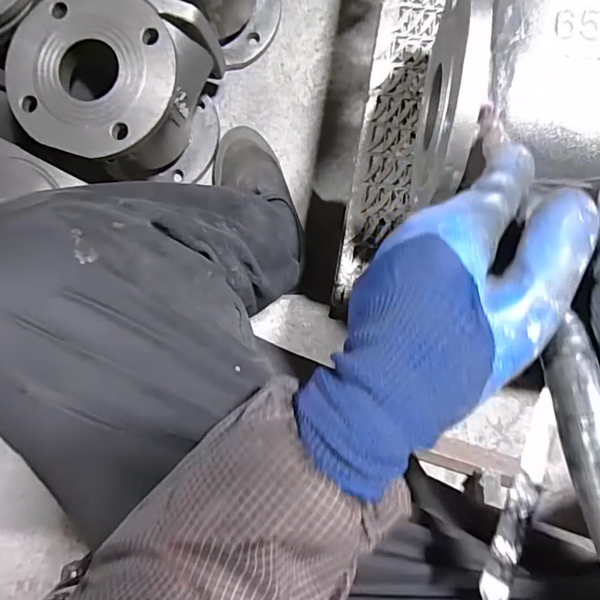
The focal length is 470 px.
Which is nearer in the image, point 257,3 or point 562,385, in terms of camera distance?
point 562,385

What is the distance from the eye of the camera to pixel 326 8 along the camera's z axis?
64.7 cm

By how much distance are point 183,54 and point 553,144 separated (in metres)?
0.43

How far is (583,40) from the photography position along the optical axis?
0.958 ft

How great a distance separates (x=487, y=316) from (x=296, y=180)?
1.688 ft

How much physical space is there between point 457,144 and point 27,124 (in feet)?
1.44

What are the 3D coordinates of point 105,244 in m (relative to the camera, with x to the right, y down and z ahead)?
(-0.099, -0.028, 0.237)

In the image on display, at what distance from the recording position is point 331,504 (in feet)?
0.58

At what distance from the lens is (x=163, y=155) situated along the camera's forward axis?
1.977ft

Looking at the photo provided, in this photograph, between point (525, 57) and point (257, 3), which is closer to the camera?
point (525, 57)

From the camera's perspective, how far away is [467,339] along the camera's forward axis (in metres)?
0.18

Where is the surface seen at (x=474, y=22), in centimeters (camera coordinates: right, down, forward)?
(10.3, -16.3, 26.9)

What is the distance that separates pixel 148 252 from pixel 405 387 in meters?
0.15

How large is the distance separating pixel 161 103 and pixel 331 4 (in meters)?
0.34

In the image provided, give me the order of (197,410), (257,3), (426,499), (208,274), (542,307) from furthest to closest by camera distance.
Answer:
(257,3)
(426,499)
(208,274)
(197,410)
(542,307)

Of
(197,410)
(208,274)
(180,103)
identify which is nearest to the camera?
(197,410)

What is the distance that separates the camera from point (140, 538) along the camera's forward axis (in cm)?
23.1

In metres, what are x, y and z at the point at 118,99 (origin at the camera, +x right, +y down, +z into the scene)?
(-0.186, -0.206, 0.472)

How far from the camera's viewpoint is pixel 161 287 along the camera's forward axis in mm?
254

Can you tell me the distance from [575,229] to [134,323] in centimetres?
20.5

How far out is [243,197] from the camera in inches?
18.23

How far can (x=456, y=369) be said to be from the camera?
18.1cm

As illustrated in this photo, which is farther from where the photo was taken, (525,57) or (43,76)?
(43,76)
